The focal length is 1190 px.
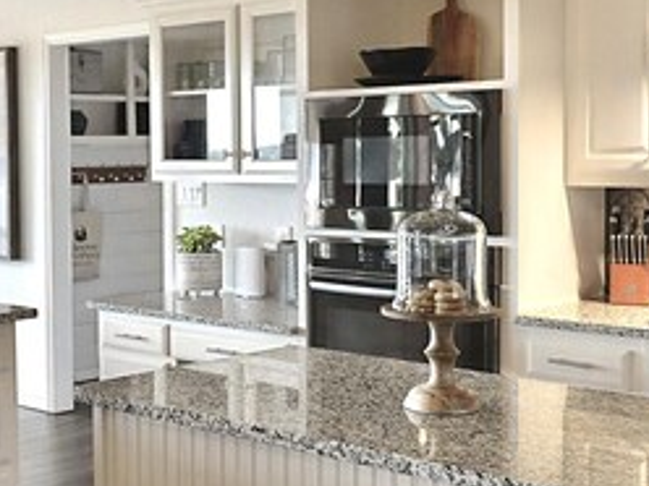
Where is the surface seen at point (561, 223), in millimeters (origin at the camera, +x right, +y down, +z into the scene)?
(770, -68, 4095)

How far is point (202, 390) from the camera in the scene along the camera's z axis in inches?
101

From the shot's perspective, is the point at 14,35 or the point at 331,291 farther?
the point at 14,35

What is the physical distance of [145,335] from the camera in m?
4.79

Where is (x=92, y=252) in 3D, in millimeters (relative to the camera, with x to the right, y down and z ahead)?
(-1341, 55, 6775)

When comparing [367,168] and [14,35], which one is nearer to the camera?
[367,168]

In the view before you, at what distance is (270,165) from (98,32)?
168cm

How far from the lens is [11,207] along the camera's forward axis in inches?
252

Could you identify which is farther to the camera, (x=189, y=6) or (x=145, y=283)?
(x=145, y=283)

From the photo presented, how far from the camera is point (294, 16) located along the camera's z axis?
4.57 meters

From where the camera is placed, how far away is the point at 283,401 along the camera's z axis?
8.06 feet

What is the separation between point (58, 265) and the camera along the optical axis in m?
6.37

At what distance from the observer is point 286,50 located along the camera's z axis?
4.64 m

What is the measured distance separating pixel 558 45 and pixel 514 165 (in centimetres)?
45

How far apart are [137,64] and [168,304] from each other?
2709mm

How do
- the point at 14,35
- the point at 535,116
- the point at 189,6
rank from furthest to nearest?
the point at 14,35 → the point at 189,6 → the point at 535,116

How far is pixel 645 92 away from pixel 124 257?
384 cm

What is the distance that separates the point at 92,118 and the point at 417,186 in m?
3.46

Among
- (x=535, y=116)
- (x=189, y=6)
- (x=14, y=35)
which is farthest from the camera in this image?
(x=14, y=35)

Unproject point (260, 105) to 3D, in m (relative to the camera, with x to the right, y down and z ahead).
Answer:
(-0.26, -0.55, 4.75)

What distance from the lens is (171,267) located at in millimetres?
5475

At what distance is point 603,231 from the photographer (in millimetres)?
4320

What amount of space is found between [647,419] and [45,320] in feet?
14.8
